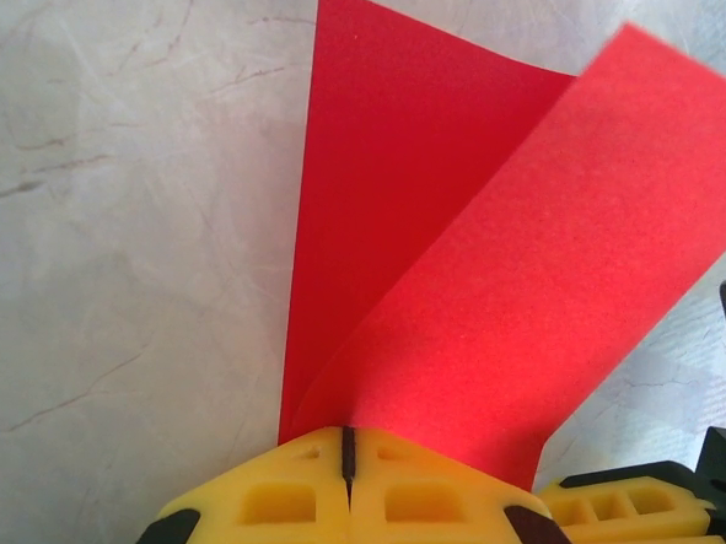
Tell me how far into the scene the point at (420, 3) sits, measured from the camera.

8.3 centimeters

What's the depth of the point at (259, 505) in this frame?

7.1 centimeters

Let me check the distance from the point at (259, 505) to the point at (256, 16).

7.0 centimeters

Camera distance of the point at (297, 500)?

7.1 centimeters

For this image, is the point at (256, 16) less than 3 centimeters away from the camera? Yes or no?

no

